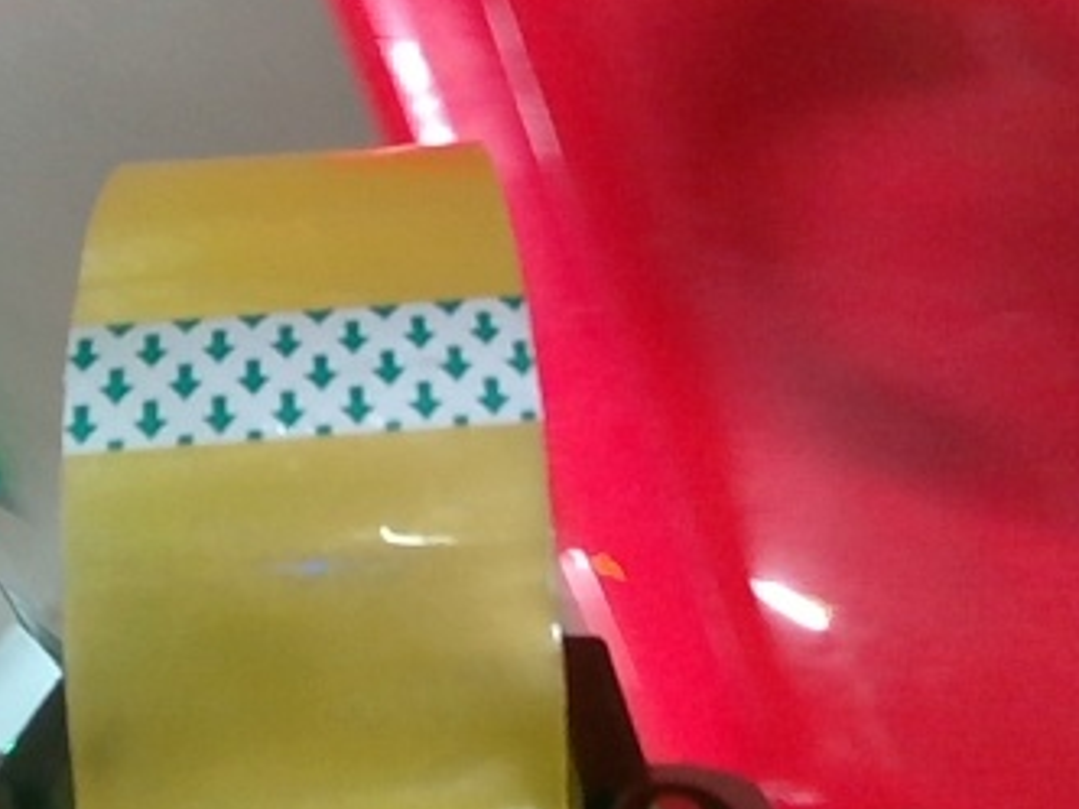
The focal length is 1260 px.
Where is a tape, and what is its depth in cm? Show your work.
Pixel: (307, 596)
Edges: (67, 596), (555, 552)
Span in the image = sqrt((555 - 67)**2 + (596 - 552)**2) = 490 px
Physical span ~ 5.0 cm
Depth = focal length * physical span / span in the image = 1260 * 5.0 / 490 = 12.9 cm
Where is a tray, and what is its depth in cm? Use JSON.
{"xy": [1018, 108], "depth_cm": 21.0}
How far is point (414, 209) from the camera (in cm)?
14.5
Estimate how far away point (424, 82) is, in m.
0.287
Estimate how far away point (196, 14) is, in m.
0.401
